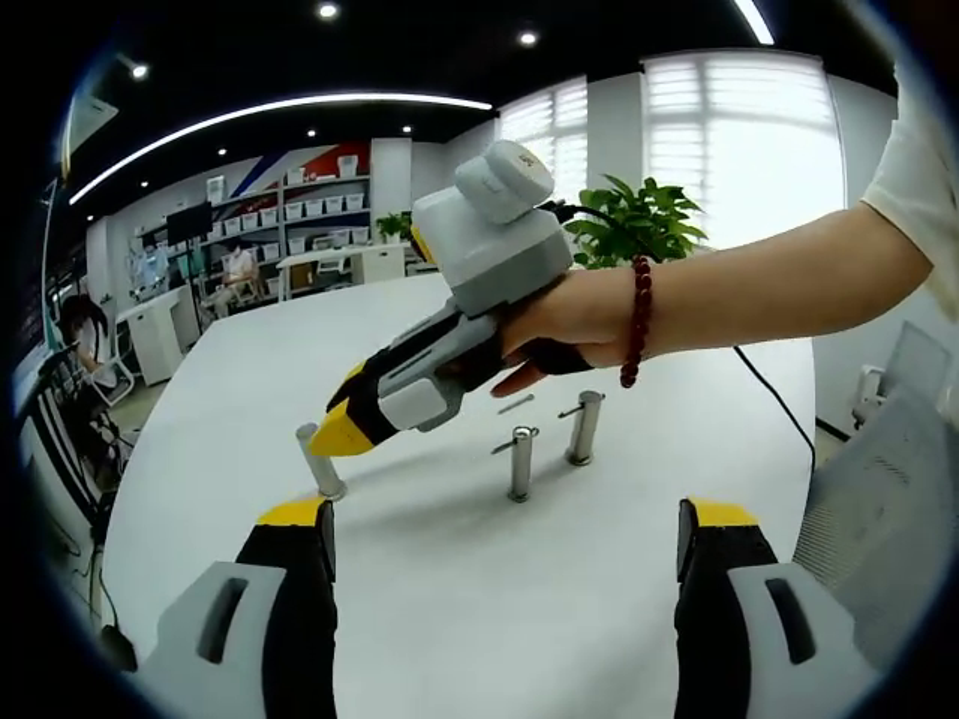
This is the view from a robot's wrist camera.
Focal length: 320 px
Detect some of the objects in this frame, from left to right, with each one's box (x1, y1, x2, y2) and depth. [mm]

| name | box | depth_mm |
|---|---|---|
| white storage bin | [285, 201, 304, 220] | 3550 |
| white storage bin | [325, 195, 343, 214] | 3874 |
| white storage bin | [337, 154, 358, 178] | 3750 |
| white storage bin | [345, 193, 364, 211] | 4035 |
| white window blind | [499, 78, 587, 201] | 2767 |
| green potted plant | [565, 175, 706, 268] | 707 |
| red bead bracelet | [620, 256, 652, 388] | 136 |

